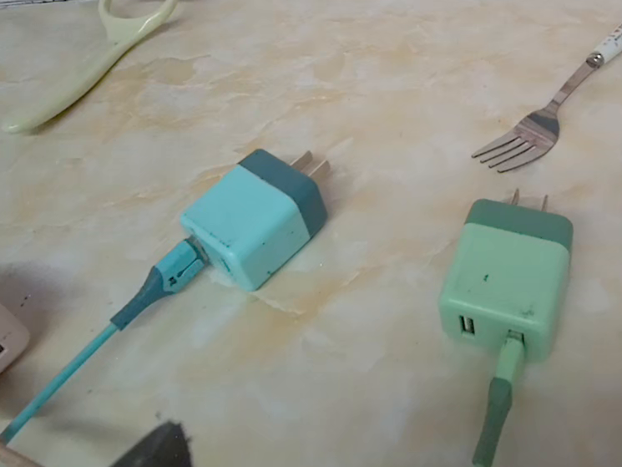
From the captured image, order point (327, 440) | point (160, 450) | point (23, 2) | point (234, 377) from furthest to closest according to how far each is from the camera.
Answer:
point (23, 2) → point (234, 377) → point (327, 440) → point (160, 450)

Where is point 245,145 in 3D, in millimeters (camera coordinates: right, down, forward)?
(-32, -45, 313)

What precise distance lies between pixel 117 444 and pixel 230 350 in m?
0.043

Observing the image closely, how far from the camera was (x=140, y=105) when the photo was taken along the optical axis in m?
0.361

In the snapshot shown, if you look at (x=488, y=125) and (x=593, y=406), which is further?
(x=488, y=125)

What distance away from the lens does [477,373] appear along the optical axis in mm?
202

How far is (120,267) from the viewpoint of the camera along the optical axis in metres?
0.281

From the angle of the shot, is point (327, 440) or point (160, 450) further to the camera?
point (327, 440)

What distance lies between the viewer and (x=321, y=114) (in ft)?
1.030

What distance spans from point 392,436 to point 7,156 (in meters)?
0.266

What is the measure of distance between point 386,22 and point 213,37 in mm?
116

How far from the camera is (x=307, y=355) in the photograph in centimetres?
22.8

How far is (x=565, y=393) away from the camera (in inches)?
7.40

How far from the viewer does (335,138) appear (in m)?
0.299

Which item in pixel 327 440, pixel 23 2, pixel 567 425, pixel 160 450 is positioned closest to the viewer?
pixel 160 450

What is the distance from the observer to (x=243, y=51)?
1.227ft

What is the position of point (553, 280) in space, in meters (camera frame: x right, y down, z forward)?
(0.083, 0.016, 0.185)

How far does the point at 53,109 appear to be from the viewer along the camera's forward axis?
0.362 metres

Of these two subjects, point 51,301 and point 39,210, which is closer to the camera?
point 51,301

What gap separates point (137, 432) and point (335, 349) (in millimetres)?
70

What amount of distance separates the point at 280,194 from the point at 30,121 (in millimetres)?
184

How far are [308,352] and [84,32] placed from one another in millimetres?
311

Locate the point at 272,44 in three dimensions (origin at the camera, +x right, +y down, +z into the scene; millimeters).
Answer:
(-24, -116, 372)
